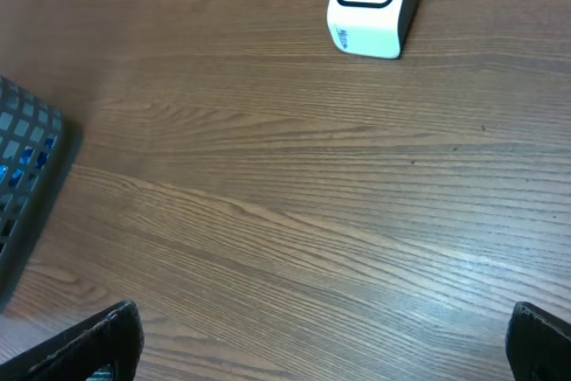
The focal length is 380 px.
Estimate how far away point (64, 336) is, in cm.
7.2
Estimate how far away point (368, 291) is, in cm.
39.1
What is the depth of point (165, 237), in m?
0.513
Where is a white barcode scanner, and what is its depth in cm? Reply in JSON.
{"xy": [374, 2], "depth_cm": 41.7}
